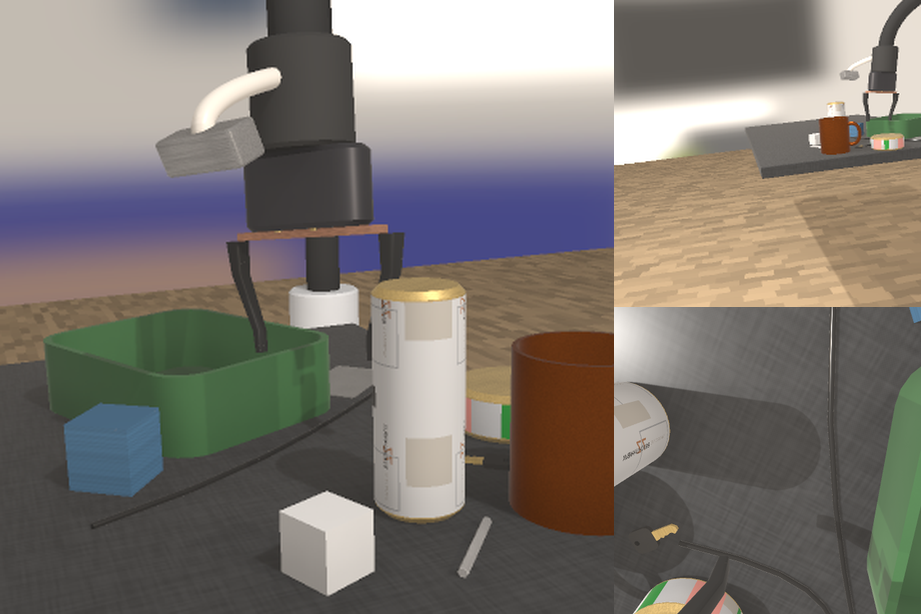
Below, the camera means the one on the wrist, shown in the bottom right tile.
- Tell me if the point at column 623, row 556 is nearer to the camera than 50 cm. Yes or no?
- Yes
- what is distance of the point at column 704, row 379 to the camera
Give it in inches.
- 7.9 in
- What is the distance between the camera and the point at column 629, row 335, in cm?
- 20.0 cm
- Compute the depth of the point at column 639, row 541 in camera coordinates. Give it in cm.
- 23.9 cm
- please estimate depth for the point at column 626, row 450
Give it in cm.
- 16.2 cm
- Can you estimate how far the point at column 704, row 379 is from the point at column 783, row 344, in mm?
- 51 mm
